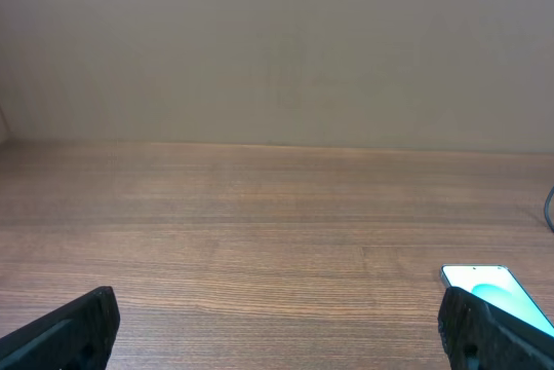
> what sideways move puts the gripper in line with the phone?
206 millimeters to the right
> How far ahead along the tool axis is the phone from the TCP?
183 millimeters
